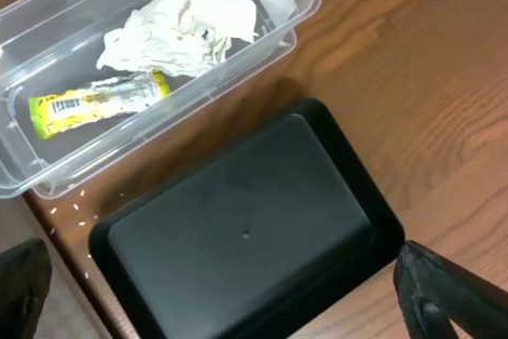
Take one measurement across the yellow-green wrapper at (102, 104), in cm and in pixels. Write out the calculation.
Physical span ≈ 13.5 cm
Edge pixels: (32, 120), (168, 90)
Apparent span = √((168 − 32)² + (120 − 90)²) = 139 px
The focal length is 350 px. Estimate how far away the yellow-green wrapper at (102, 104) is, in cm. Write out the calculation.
Distance = focal length × physical span / apparent span = 350 × 13.5 / 139 = 34.0 cm
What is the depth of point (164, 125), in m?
0.378
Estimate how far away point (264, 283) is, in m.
0.368
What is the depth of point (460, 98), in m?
0.418
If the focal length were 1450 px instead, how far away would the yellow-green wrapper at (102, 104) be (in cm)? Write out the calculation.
Distance = focal length × physical span / apparent span = 1450 × 13.5 / 139 = 140.8 cm
